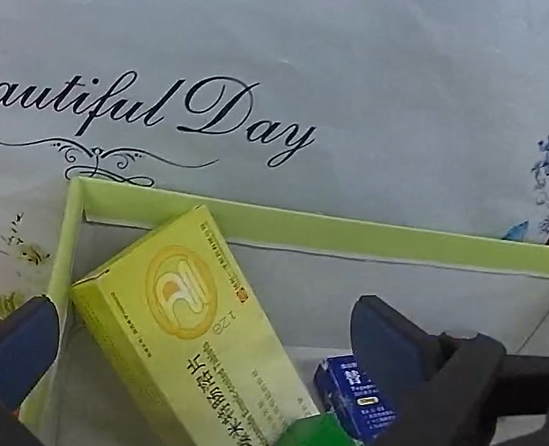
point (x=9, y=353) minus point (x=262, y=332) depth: -137 millimetres.
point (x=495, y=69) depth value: 238 millimetres.
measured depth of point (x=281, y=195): 258 millimetres.
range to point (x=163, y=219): 248 millimetres.
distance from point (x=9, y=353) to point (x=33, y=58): 137 millimetres.
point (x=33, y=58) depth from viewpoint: 204 millimetres.
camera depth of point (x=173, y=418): 201 millimetres.
